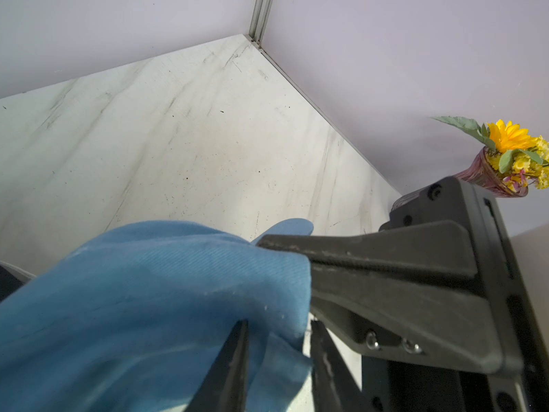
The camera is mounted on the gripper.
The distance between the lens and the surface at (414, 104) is 525 mm.
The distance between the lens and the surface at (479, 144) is 485 mm.
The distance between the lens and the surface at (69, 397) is 87 mm.
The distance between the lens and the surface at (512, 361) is 70 mm.
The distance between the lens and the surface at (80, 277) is 81 mm.
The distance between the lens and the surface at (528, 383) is 76 mm.
